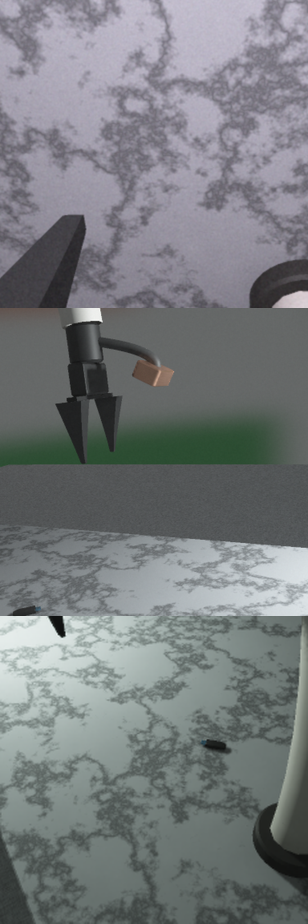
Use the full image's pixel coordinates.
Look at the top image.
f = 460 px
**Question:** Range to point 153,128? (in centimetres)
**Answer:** 33.6 cm

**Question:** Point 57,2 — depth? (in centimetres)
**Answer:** 29.4 cm

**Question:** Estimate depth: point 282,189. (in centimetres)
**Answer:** 35.3 cm

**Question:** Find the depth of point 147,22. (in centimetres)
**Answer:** 29.5 cm

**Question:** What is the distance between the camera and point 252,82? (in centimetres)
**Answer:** 30.9 cm

